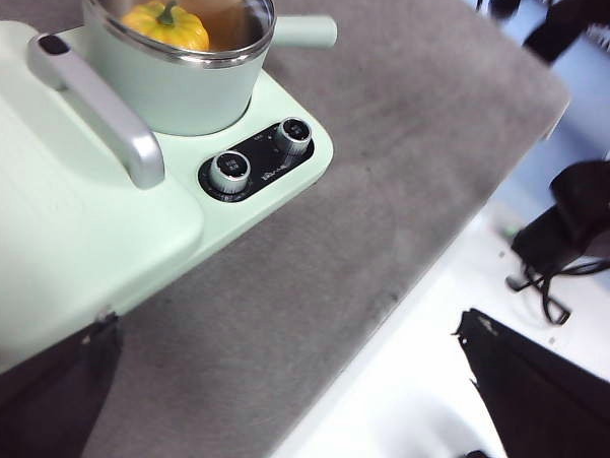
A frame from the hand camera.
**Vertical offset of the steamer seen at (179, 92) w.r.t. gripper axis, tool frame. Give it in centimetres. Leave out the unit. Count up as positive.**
3.3

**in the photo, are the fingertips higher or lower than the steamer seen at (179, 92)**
lower

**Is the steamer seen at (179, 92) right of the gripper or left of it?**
left

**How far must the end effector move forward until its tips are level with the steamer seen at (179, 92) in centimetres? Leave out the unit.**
27.2

